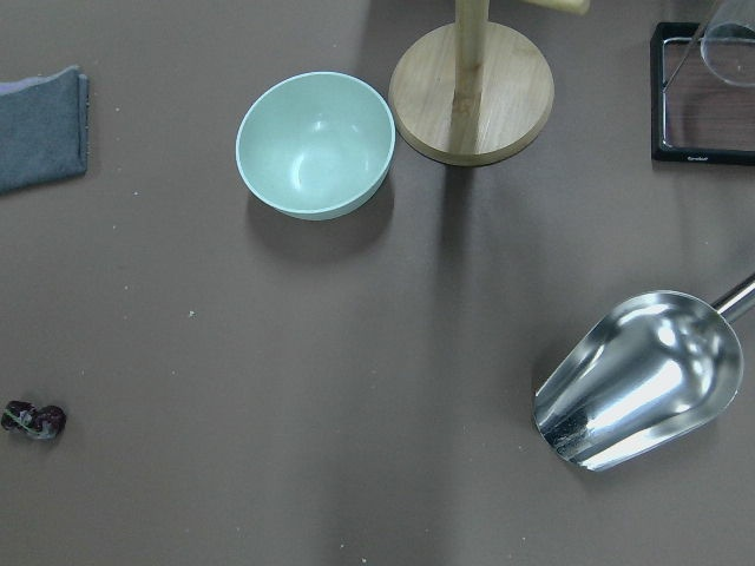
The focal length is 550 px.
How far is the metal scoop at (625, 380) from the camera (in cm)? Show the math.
True span ≈ 15.3 cm
Edges: (534, 421), (733, 332)
Apparent span = √((733 - 534)² + (421 - 332)²) = 218 px
Distance = focal length × true span / apparent span = 550 × 15.3 / 218 = 38.6 cm
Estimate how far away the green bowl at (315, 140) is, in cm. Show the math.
True span ≈ 13.2 cm
Edges: (236, 145), (393, 145)
Apparent span = 393 - 236 = 157 px
Distance = focal length × true span / apparent span = 550 × 13.2 / 157 = 46.2 cm
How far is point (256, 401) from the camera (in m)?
0.451
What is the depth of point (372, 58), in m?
0.539
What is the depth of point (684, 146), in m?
0.466
